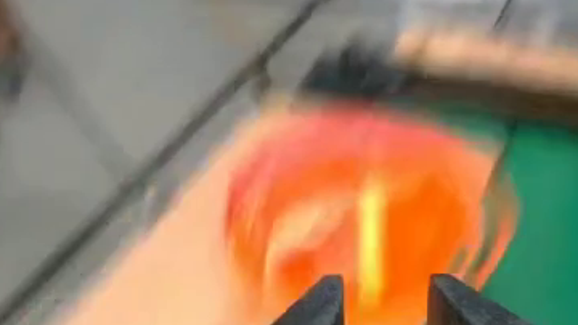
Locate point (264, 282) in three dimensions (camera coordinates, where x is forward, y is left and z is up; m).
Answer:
(0.299, 0.014, -0.069)

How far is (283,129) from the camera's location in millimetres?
377

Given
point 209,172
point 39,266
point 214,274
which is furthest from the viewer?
point 39,266

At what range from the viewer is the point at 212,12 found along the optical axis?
276.8 centimetres

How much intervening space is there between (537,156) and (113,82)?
87.11 inches

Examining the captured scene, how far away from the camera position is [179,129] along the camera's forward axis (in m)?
2.10

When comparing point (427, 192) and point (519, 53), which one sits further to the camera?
point (519, 53)

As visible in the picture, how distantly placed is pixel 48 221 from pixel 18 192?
243 millimetres

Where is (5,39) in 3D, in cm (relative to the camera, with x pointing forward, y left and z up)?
(281.5, 141.3, 60.8)

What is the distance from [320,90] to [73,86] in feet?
6.93

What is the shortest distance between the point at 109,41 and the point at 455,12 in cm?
190.6

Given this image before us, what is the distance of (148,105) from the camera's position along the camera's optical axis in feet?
7.41

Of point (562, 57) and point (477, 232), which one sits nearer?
point (477, 232)

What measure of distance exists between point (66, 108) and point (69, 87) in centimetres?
16.1

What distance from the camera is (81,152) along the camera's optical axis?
6.938 feet

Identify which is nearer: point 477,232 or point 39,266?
point 477,232

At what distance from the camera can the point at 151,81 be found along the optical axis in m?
2.39

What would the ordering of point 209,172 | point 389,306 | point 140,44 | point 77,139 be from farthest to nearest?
point 140,44, point 77,139, point 209,172, point 389,306

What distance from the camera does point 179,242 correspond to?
0.34 m

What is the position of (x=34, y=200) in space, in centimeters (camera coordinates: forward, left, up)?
(196.6, 91.2, -14.2)

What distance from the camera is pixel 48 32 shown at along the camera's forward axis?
2926 millimetres

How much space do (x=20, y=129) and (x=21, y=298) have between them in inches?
36.20

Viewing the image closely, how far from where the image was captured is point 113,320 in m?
0.30
